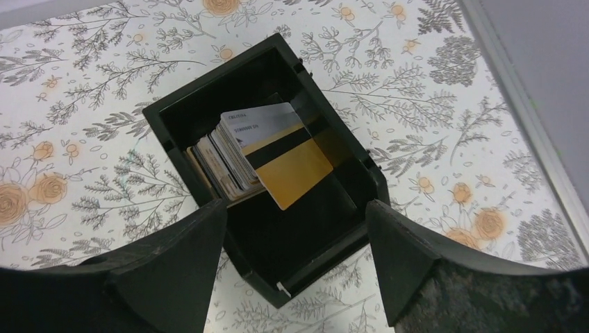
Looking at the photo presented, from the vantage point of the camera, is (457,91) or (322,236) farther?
(457,91)

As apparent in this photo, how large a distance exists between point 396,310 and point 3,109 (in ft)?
1.265

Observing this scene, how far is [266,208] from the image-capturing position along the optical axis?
28.0cm

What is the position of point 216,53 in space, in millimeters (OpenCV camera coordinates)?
(-84, -122, 311)

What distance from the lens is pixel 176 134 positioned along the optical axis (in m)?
0.223

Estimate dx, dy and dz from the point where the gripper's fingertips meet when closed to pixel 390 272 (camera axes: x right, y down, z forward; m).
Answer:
(0.036, 0.020, -0.037)

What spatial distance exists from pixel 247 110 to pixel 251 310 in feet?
0.575

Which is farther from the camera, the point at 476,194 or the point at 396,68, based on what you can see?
the point at 396,68

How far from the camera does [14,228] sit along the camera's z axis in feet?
0.886

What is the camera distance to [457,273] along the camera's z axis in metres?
0.065

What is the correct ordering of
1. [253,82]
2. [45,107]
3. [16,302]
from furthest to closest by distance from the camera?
[45,107] → [253,82] → [16,302]

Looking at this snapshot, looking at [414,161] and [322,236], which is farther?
[414,161]

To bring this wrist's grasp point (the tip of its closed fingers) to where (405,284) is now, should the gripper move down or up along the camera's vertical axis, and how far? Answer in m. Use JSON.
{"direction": "down", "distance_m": 0.018}

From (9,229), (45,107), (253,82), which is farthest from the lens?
(45,107)

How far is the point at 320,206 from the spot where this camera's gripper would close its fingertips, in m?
0.137

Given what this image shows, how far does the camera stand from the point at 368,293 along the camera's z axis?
0.275 metres

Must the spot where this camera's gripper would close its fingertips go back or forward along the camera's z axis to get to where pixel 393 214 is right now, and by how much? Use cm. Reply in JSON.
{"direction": "back", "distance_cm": 2.9}

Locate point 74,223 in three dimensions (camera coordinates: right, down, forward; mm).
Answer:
(-205, 49, 273)

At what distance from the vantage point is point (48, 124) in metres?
0.289

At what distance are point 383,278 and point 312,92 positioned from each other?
0.146m

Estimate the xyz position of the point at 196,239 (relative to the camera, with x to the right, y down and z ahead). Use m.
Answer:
(-0.036, 0.025, 0.106)

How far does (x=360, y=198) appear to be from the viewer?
26.2 centimetres

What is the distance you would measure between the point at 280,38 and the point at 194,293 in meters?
0.193

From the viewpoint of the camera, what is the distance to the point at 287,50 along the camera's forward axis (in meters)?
0.228

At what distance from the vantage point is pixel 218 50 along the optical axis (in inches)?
12.25

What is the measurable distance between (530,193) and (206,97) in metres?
0.322

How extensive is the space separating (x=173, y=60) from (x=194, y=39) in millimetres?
31
